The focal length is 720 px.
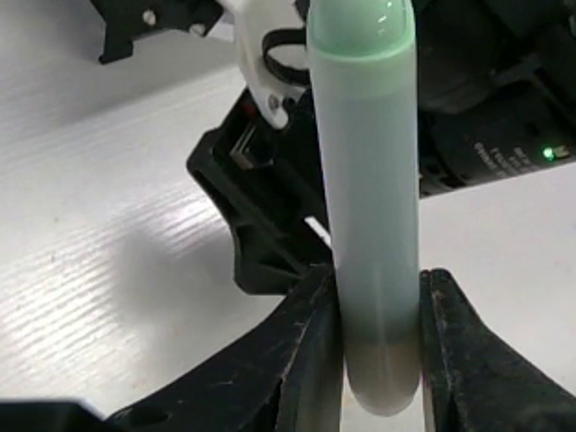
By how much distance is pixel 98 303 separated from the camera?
0.384m

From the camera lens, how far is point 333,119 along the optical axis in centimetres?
9.6

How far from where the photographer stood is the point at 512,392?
8.0 cm

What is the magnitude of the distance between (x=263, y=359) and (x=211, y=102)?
371 mm

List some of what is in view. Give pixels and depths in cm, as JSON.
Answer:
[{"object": "light green marker", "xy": [366, 119], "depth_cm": 9.4}]

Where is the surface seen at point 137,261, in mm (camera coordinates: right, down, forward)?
(-77, 24, 399)

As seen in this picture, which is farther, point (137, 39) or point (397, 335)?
point (137, 39)

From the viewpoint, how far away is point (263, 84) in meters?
0.286

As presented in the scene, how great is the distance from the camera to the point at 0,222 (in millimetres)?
390

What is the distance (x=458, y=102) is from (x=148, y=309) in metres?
0.222

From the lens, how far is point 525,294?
17.80 inches

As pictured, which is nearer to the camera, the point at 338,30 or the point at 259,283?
the point at 338,30

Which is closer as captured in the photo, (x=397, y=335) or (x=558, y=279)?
(x=397, y=335)

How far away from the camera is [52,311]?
0.377 m

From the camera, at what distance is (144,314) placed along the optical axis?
38.7 centimetres

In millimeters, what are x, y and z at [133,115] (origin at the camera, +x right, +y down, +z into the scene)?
(-87, -59, 438)

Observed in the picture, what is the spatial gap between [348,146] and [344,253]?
2.1cm

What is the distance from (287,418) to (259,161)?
21.9 cm
